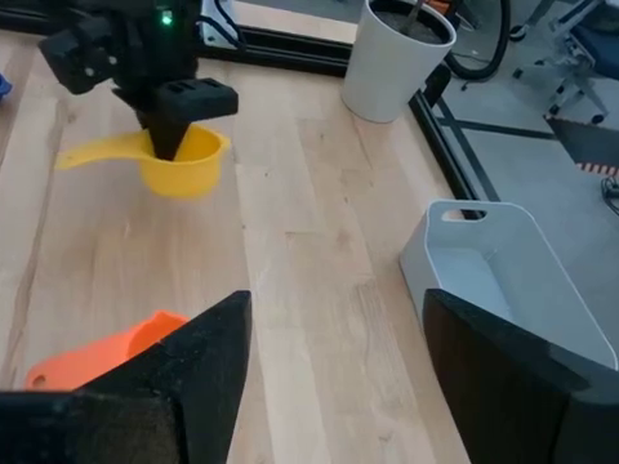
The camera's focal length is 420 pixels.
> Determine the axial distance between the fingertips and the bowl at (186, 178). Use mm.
277 millimetres.
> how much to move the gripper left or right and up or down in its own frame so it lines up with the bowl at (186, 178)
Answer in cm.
Left by 11.1 centimetres, then down by 2.8 centimetres.
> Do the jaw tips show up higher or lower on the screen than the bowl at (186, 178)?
Lower.
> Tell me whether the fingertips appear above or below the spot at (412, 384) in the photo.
Above.
